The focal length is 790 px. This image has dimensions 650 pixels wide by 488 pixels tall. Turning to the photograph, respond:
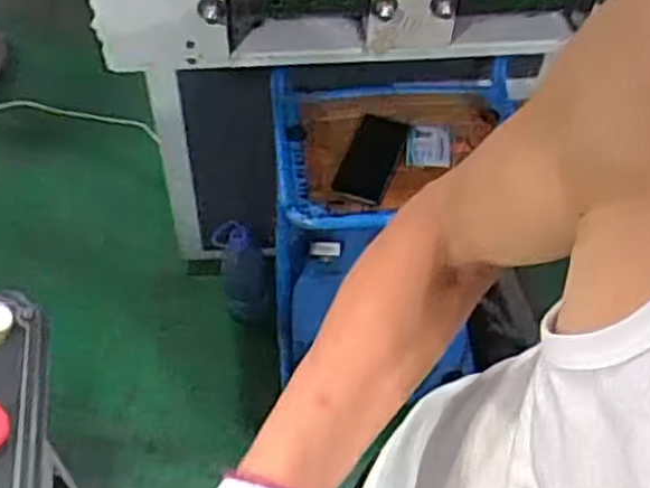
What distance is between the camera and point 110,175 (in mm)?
1832

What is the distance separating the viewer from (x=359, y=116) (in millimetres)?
1202

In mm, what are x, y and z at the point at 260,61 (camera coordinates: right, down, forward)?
(-77, -218, 944)

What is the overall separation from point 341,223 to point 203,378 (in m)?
0.700

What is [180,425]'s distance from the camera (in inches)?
61.02

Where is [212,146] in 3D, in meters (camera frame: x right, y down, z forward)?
(-0.233, -0.202, 1.637)

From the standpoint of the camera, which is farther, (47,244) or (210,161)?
(47,244)

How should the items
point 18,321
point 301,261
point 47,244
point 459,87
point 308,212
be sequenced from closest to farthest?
point 18,321, point 308,212, point 459,87, point 301,261, point 47,244

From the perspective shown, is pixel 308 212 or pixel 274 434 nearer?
pixel 274 434

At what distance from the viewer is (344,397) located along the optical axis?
0.442 meters

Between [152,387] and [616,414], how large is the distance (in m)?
1.438

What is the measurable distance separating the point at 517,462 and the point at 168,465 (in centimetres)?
117.6

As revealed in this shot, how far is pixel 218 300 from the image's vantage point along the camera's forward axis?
1646 millimetres

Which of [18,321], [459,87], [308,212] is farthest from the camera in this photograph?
[459,87]

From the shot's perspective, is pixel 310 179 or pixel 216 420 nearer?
pixel 310 179

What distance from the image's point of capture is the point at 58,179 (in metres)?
1.767

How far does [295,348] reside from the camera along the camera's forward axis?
1.464 meters

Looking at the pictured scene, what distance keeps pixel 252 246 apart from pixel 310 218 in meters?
0.552

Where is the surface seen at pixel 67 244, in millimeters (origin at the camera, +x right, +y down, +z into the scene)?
(-618, 1, 1899)

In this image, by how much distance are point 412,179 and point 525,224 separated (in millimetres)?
755

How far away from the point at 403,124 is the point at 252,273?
589 millimetres

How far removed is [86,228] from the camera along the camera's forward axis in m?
1.826

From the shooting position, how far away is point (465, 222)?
0.423 m
